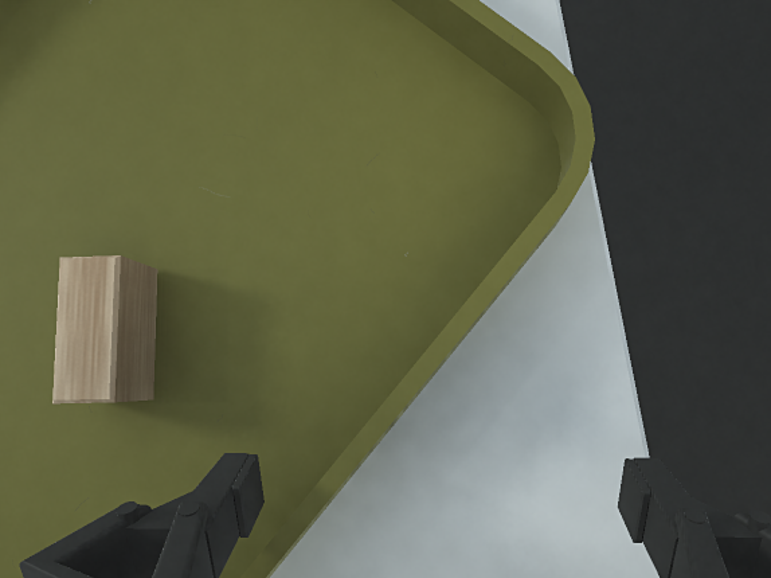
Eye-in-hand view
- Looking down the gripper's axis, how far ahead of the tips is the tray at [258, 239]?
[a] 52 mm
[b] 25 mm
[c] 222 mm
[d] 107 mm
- [a]
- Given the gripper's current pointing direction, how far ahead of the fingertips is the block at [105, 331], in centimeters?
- 1.7 cm
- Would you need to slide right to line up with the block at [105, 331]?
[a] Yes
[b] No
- [b]
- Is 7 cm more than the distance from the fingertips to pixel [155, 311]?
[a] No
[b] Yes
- [a]
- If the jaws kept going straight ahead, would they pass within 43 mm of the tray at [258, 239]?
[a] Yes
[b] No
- [b]
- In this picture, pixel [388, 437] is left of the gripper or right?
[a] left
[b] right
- [a]
